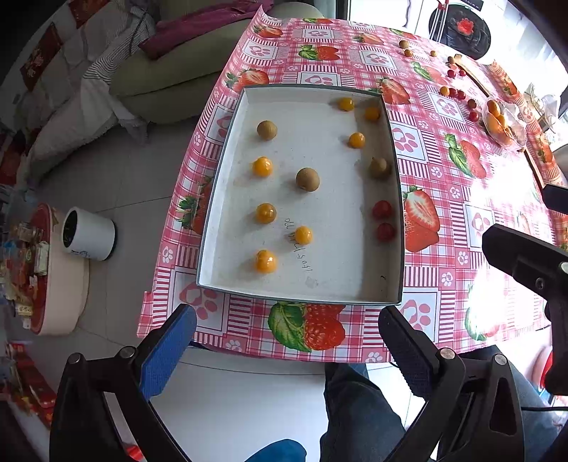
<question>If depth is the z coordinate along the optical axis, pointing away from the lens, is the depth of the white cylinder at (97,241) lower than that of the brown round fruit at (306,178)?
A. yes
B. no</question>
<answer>B.</answer>
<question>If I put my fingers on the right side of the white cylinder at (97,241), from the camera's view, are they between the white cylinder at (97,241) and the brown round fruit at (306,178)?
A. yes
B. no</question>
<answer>A.</answer>
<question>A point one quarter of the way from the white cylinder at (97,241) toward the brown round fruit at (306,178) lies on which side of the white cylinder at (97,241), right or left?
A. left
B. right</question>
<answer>B.</answer>
